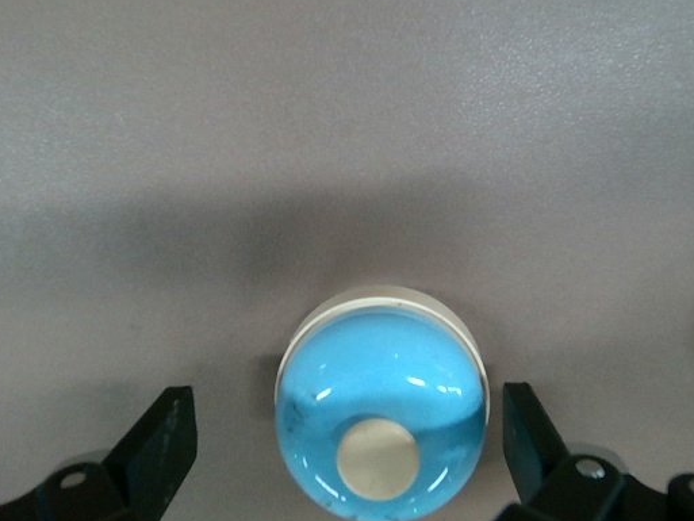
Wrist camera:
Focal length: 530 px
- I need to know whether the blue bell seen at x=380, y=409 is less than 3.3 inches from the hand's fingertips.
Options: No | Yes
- Yes
